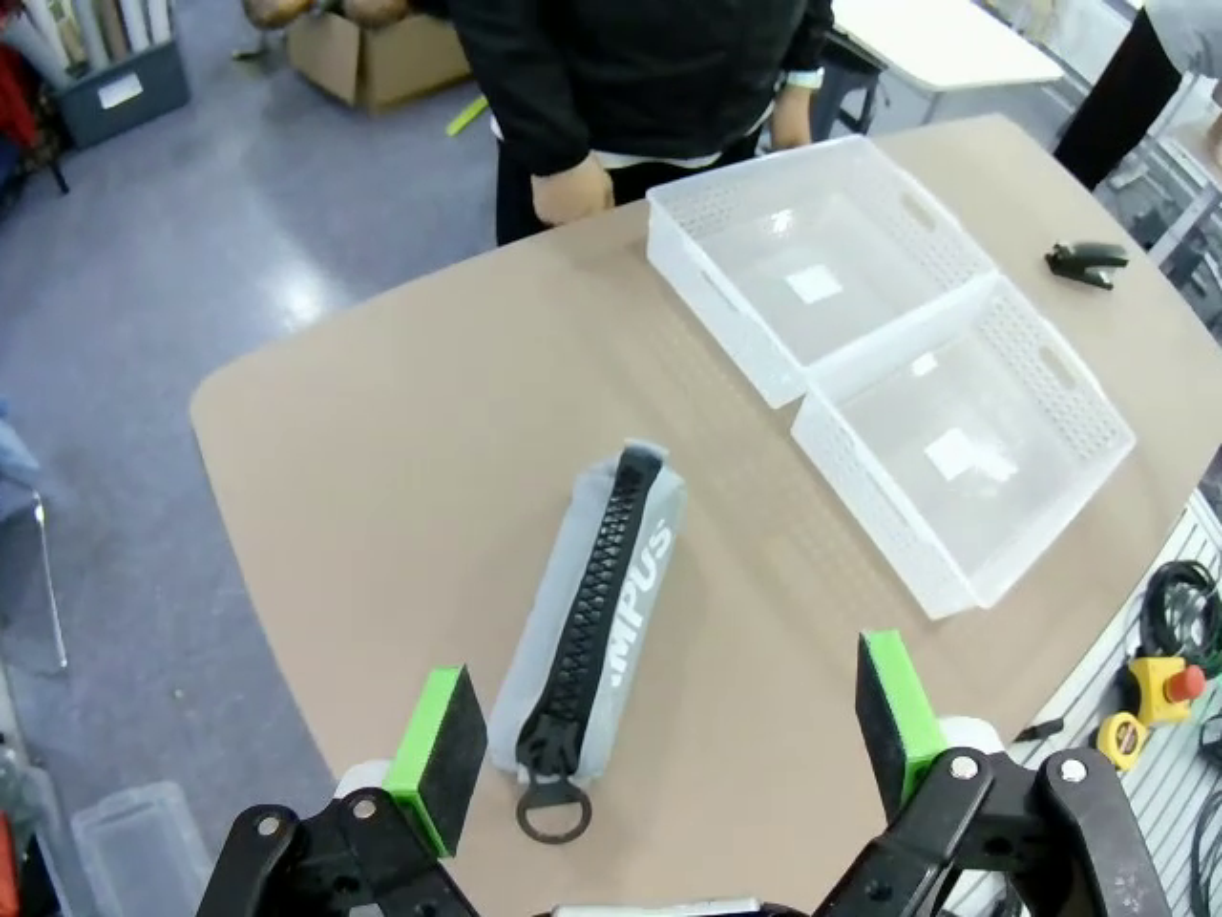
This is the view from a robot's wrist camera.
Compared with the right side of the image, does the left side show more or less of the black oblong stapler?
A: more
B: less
B
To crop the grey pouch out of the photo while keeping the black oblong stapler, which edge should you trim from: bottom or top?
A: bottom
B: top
A
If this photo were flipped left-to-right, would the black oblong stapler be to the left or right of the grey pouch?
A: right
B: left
B
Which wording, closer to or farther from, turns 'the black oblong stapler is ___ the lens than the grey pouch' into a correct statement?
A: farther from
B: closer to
A
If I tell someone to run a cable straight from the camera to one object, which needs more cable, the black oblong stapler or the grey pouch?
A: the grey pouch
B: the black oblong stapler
B
